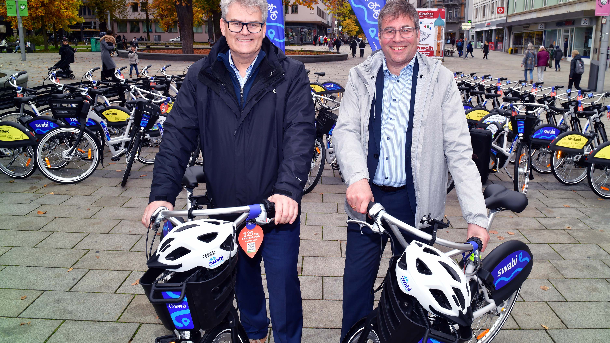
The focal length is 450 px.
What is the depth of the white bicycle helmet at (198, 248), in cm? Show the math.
Edge pixels: (147, 262), (237, 252)
Physical size ≈ 33.5 cm
Size in pixels = √((237 − 147)² + (262 − 252)²) = 91 px
Depth = focal length × physical size ÷ size in pixels = 450 × 33.5 ÷ 91 = 165.7 cm
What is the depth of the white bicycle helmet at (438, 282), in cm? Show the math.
Edge pixels: (396, 262), (472, 316)
Physical size ≈ 32.9 cm
Size in pixels = √((472 − 396)² + (316 − 262)²) = 93 px
Depth = focal length × physical size ÷ size in pixels = 450 × 32.9 ÷ 93 = 159.2 cm
